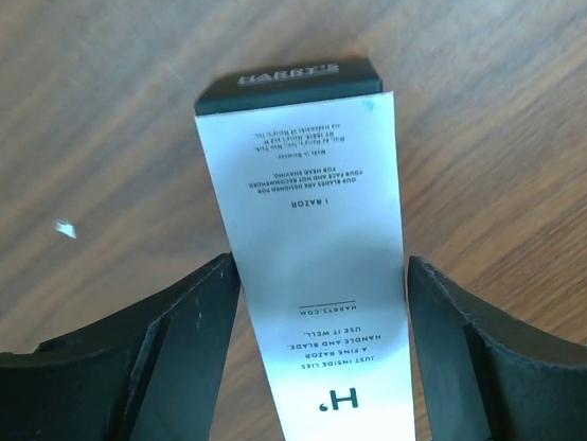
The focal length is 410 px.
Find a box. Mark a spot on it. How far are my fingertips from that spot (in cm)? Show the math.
Where the fingertips would meet: pixel (323, 263), depth ~ 14.8 cm
Box: pixel (298, 139), depth ~ 11.8 cm
Ahead = object depth - fingertip depth = 11.8 - 14.8 = -3.0 cm
Right of the fingertips ~ -0.5 cm
Down from the fingertips ~ -4.0 cm
Distance = sqrt(ahead**2 + right**2 + down**2) = sqrt((-3.0)**2 + (-0.5)**2 + (-4.0)**2) = 5.0 cm
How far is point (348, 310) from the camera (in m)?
0.142
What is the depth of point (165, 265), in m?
0.173
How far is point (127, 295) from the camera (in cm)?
17.8
